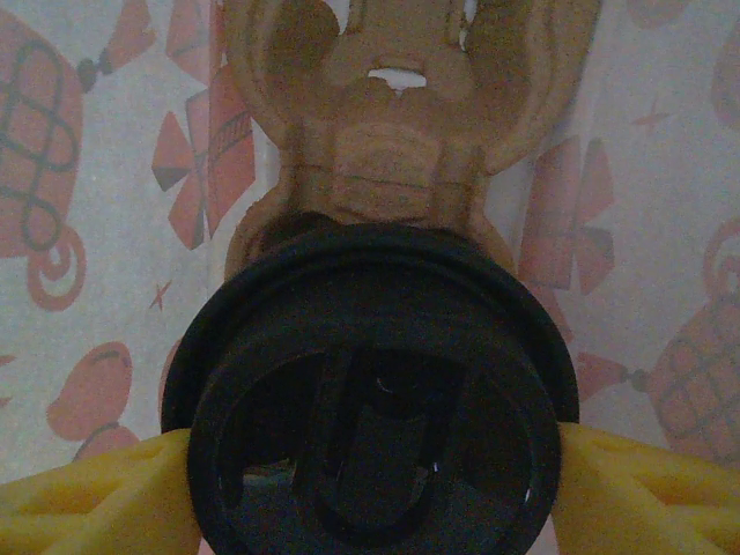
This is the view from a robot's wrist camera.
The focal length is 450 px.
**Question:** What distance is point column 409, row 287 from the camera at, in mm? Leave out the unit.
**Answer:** 82

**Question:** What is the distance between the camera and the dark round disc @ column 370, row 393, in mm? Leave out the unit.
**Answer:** 76

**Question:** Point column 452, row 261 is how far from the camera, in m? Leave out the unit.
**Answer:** 0.086

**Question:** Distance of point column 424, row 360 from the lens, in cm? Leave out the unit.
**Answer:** 7.5

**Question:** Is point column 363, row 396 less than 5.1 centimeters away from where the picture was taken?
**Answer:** no

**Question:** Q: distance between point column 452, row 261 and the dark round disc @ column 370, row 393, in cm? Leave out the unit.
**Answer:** 2.9

